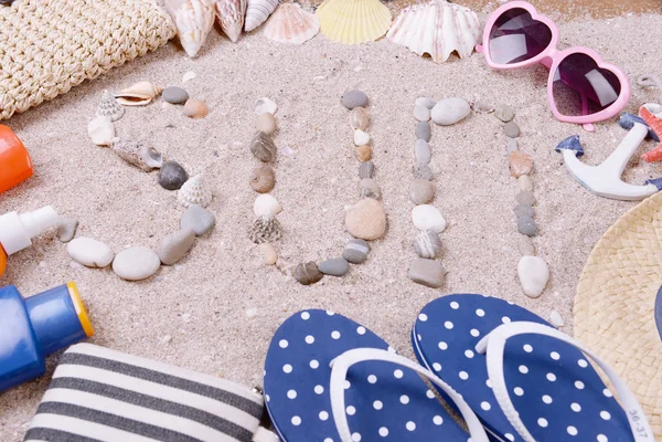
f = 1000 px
[request] Estimate the seashell seen at (138, 154)'s real width, not how big it looks in the image.
[reply] 0.8 inches
[request] Depth to the smooth beach stone seen at (136, 263), please.
[reply] 30.6 inches
[request] Longest visible extent of the smooth beach stone seen at (136, 263)?
[reply] 1.5 inches
[request] For my lab report, what is the width of the sunglasses dark lens seen at (584, 86)?
[reply] 2.4 inches
[request] Please, the length of the seashell seen at (138, 154)?
[reply] 1.8 inches
